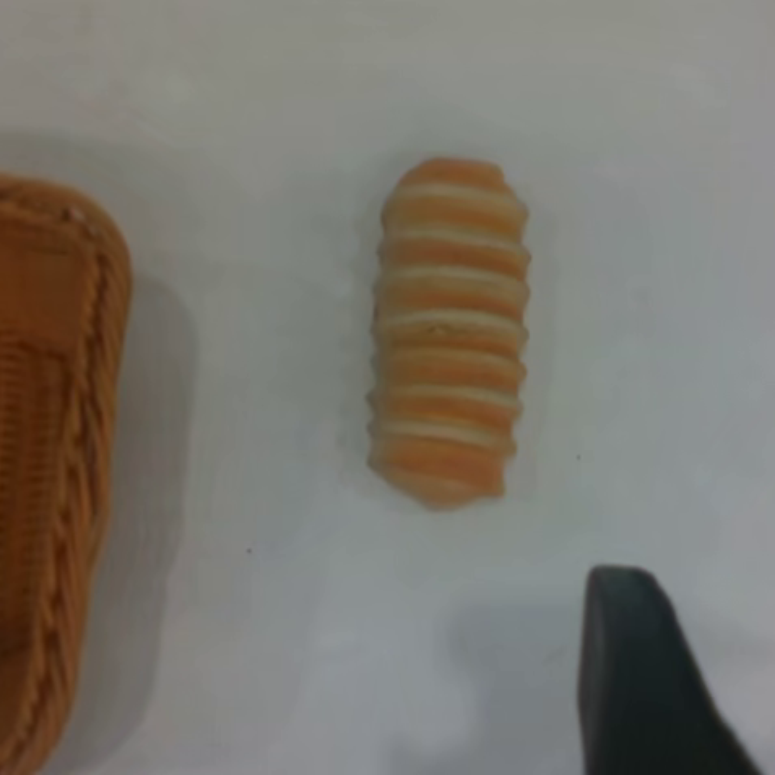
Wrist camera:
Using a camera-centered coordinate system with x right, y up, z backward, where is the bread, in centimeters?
(2.8, 2.4, -39.2)
